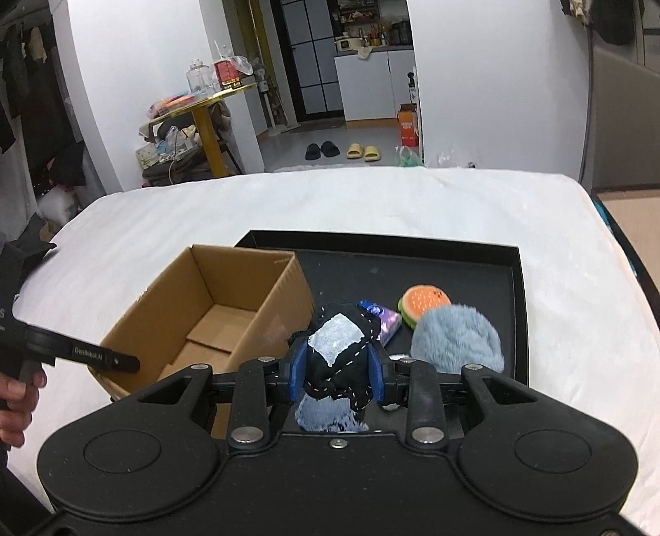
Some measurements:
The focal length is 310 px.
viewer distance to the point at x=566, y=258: 36.4 cm
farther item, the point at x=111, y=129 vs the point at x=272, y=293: the point at x=111, y=129
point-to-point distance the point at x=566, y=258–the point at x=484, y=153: 129.1 cm
